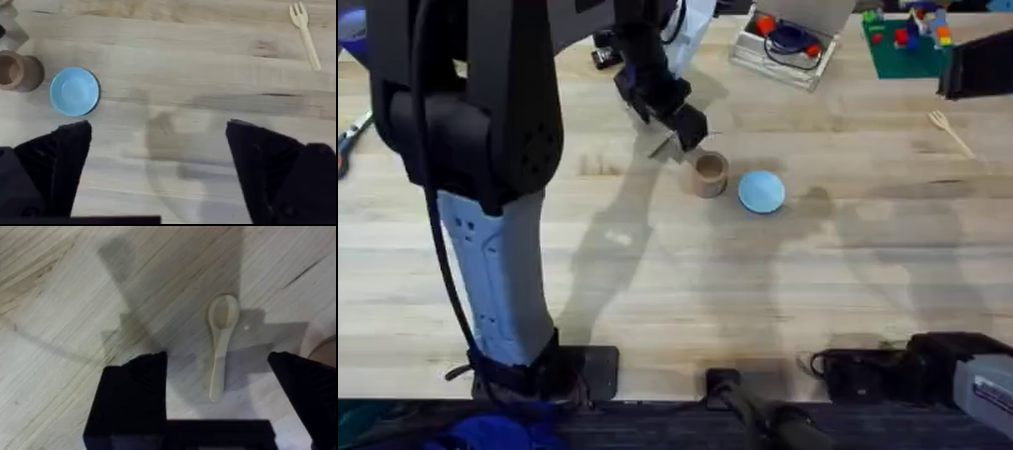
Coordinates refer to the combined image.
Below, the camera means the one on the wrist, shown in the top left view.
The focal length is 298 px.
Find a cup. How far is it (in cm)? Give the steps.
Position in the image: (14, 71)
Edges: (11, 90), (18, 53)
Apparent size = √((18 − 11)² + (90 − 53)²) = 38 px
Actual size ≈ 5.6 cm
Distance = focal length × actual size ÷ apparent size = 298 × 5.6 ÷ 38 = 43.9 cm
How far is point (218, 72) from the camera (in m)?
0.479
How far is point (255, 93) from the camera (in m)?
0.476
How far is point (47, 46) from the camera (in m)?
0.489
